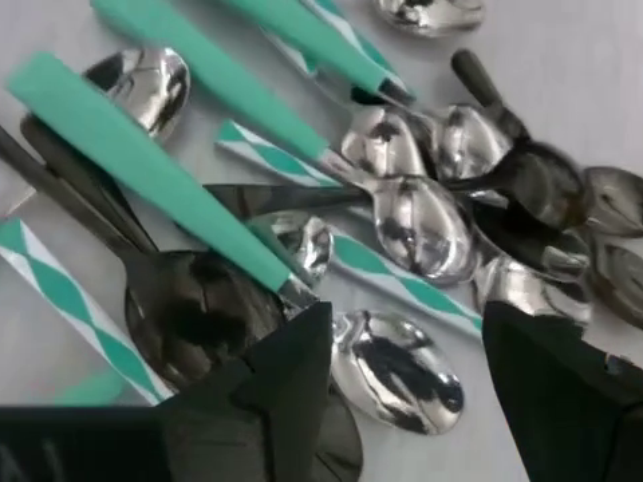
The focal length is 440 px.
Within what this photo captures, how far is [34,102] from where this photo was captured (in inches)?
6.09

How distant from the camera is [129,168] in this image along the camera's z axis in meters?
0.159

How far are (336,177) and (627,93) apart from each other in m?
0.195

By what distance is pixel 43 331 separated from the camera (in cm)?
16.0

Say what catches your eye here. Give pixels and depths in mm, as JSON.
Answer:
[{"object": "silver spoon bowl", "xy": [395, 382], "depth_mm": 162}]

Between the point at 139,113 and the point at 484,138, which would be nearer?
the point at 139,113

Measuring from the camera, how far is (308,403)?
0.263ft

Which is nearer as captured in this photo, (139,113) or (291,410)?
(291,410)

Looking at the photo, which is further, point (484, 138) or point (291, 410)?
point (484, 138)

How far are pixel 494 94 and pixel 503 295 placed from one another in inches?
3.97

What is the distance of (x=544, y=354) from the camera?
0.237ft

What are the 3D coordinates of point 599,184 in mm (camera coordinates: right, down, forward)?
(141, -29, 205)

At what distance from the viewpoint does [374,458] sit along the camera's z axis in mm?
166

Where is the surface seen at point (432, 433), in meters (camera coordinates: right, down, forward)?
(0.042, 0.073, 0.160)

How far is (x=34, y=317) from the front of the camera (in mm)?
161

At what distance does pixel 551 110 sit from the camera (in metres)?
0.225

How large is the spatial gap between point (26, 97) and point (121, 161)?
0.035 metres

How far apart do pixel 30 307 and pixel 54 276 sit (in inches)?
0.98
